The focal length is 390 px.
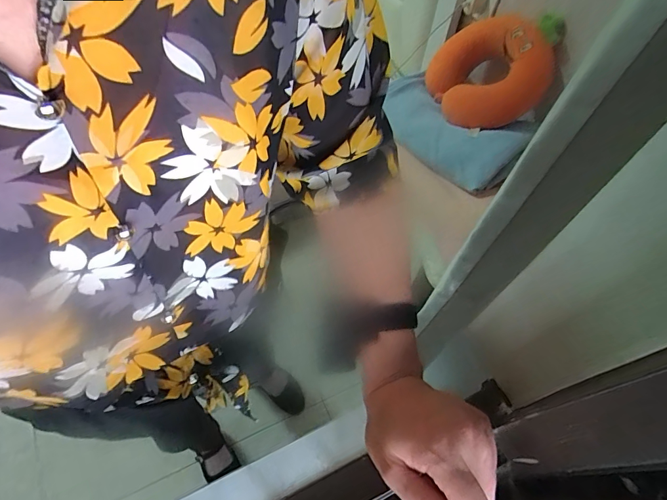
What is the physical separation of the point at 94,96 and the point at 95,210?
61mm

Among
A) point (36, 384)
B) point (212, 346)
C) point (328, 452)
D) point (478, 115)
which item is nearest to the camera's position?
point (36, 384)

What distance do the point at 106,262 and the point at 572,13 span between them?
1.087m

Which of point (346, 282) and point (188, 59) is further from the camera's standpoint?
point (346, 282)

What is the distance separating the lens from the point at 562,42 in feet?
2.948

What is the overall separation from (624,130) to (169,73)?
31.5cm

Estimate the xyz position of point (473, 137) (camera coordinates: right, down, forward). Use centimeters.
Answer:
(36.5, -29.4, 102.6)

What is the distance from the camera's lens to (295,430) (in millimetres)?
1217

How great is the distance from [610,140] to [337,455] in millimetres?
666

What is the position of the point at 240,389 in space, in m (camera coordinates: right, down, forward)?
(-0.108, 0.162, 0.458)

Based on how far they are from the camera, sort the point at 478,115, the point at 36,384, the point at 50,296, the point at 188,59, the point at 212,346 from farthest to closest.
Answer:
the point at 478,115 > the point at 212,346 > the point at 36,384 > the point at 50,296 > the point at 188,59

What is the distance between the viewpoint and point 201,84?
0.208 meters

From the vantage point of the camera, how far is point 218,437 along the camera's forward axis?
3.764 feet

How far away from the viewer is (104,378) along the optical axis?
1.004 ft

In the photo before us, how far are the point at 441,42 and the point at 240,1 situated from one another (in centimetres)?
119.4

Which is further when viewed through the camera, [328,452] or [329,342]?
[329,342]

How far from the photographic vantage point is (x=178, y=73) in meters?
0.200

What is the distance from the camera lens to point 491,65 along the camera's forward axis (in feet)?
3.451

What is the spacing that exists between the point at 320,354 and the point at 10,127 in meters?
1.184

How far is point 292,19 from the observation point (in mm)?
237

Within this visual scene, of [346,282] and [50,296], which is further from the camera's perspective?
[346,282]

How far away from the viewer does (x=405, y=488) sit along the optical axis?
265 millimetres

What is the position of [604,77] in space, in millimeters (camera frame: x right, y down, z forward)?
(263, -167, 380)
